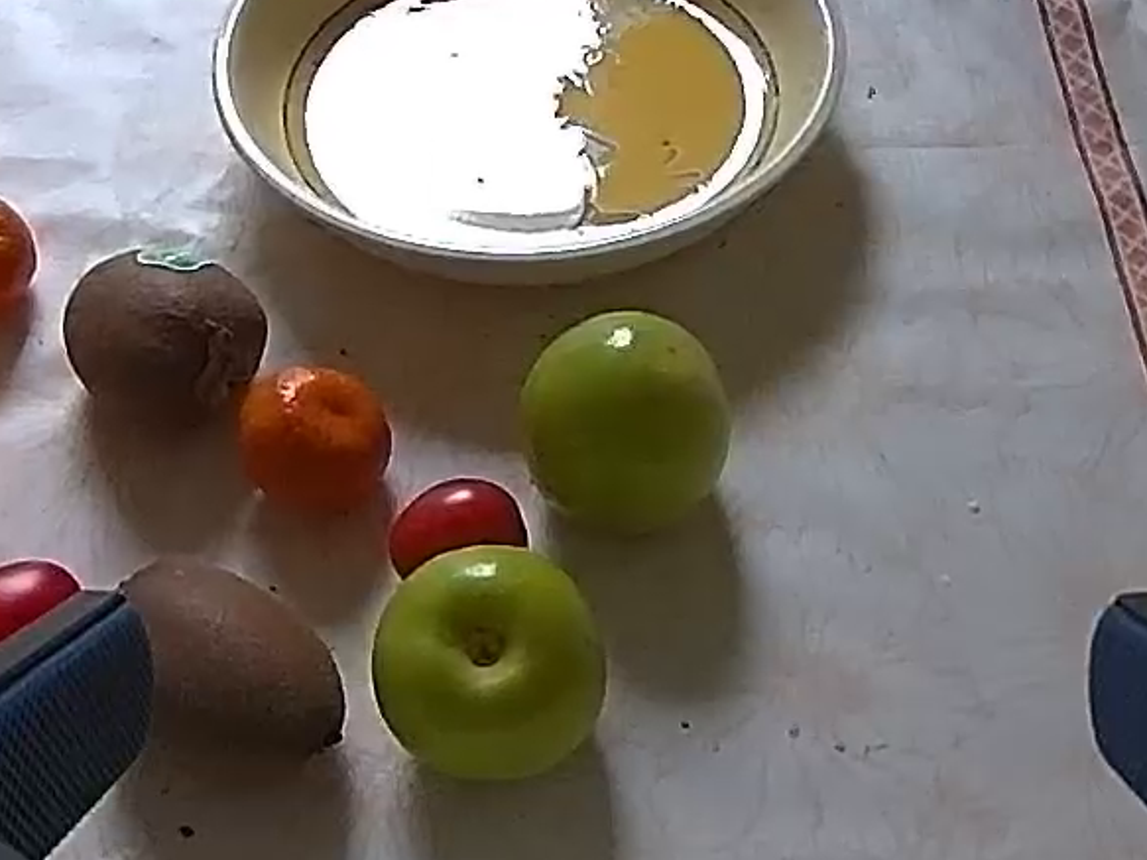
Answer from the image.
Question: Would 'it's to the left of the kiwi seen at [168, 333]' be a correct hint for locating the green apple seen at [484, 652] in this photo? Return JSON.
Answer: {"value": "no"}

Question: If the green apple is dragged toward the kiwi, which side of the green apple trails, right or left? Return JSON.
Answer: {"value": "right"}

